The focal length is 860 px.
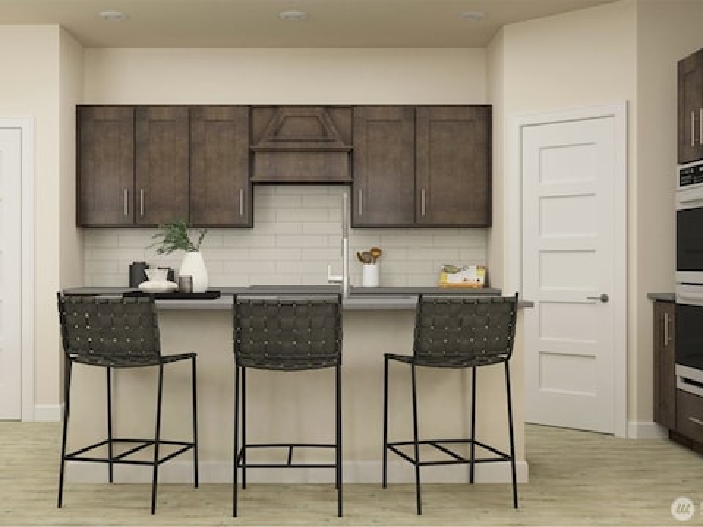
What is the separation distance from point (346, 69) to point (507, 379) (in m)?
3.50

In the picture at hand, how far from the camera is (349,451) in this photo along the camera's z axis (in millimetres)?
4406

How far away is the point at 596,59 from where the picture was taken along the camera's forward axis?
19.0ft

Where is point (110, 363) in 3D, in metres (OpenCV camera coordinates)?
(-1.09, 0.45, 3.84)

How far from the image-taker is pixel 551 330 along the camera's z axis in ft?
19.6

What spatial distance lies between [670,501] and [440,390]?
1198 millimetres

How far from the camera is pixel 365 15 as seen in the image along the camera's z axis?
19.6 feet

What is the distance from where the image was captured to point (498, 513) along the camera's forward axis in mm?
3947

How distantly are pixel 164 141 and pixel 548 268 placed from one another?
302 cm

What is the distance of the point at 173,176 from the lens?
6570 millimetres

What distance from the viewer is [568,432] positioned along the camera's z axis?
577 centimetres

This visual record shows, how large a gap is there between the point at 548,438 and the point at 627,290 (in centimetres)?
108

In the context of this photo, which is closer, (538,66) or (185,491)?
(185,491)

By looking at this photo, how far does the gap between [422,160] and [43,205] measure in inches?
112

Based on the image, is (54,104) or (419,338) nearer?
(419,338)

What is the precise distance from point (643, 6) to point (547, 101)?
848 mm

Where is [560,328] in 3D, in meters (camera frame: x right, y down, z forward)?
(1.43, 0.45, 5.94)

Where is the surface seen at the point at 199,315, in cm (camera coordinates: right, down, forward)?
(-77, 27, 435)

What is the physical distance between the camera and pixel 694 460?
4987mm

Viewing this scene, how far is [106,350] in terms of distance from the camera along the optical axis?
383 cm

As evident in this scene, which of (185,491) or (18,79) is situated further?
(18,79)
